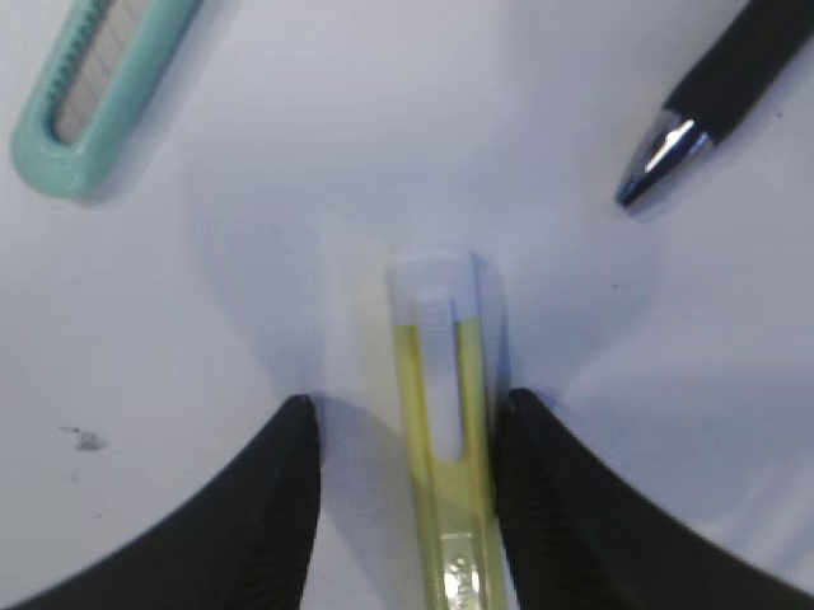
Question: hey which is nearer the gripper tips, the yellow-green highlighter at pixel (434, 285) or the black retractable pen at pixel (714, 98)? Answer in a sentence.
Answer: Between the yellow-green highlighter at pixel (434, 285) and the black retractable pen at pixel (714, 98), the end effector is closest to the yellow-green highlighter.

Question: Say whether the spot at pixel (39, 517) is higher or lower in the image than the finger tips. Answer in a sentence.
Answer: The spot at pixel (39, 517) is lower in the image.

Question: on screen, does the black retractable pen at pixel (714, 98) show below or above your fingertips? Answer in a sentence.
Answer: In the shot, the black retractable pen at pixel (714, 98) is above the fingertips.

